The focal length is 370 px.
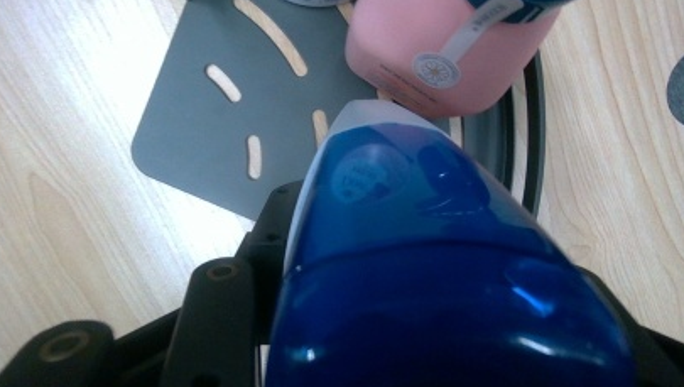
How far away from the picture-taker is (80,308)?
0.726ft

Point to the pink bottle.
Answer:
[450, 51]

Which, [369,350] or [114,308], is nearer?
[369,350]

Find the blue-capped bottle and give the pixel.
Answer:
(418, 247)

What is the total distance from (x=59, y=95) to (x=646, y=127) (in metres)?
0.35

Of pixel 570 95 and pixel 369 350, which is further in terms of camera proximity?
pixel 570 95

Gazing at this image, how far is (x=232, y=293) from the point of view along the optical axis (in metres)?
0.07

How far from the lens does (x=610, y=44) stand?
0.723 ft

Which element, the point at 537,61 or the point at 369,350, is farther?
the point at 537,61

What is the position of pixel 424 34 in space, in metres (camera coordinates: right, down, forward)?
(0.027, -0.052, 0.120)

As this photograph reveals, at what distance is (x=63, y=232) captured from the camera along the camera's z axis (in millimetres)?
214

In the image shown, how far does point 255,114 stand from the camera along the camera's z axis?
211 mm

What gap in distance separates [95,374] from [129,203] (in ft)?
0.59

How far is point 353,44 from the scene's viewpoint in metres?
0.16

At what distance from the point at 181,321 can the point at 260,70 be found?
17.1 centimetres

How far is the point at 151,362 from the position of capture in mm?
71

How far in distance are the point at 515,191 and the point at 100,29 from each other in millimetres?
256

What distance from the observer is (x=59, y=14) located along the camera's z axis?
0.652 ft

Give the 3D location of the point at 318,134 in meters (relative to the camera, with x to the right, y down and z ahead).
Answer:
(-0.014, -0.035, 0.215)
